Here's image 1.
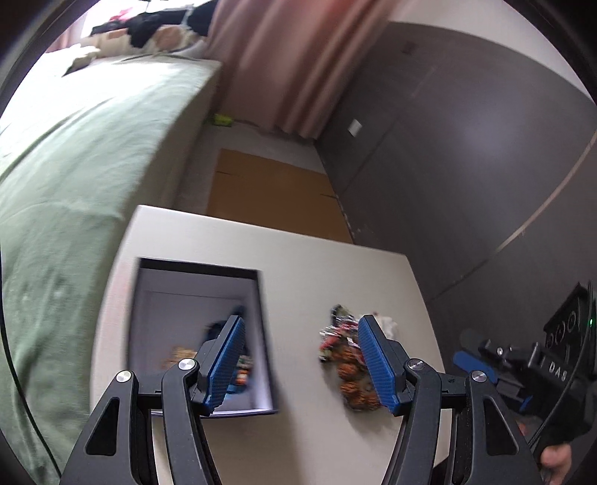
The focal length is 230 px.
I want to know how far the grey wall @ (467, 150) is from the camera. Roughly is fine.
Around 551 mm

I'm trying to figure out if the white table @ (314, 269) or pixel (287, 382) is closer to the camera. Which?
Pixel (287, 382)

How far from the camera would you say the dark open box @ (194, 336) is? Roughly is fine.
Around 185 mm

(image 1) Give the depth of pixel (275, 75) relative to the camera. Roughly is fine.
Around 1055 mm

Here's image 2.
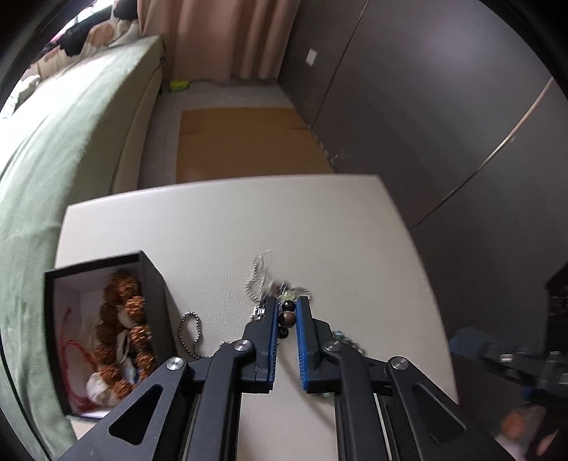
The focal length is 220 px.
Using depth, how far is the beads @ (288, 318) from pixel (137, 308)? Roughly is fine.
Around 96 mm

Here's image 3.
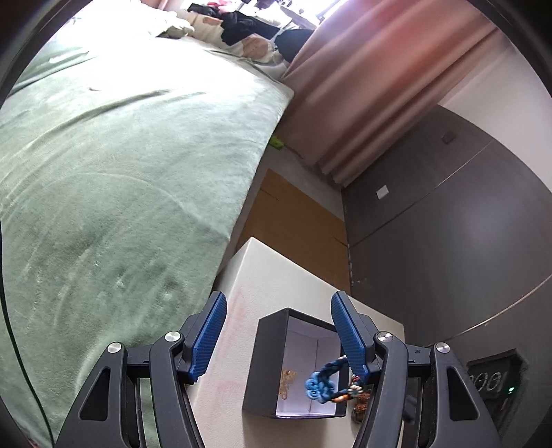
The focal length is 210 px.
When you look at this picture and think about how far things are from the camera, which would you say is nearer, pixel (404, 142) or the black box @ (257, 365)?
The black box @ (257, 365)

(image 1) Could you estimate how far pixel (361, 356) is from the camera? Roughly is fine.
Around 207 mm

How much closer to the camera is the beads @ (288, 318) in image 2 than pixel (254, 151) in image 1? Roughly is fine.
1109 mm

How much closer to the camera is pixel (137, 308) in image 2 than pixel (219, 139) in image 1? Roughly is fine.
1061 mm

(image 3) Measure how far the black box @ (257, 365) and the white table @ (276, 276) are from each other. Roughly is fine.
Around 134 mm

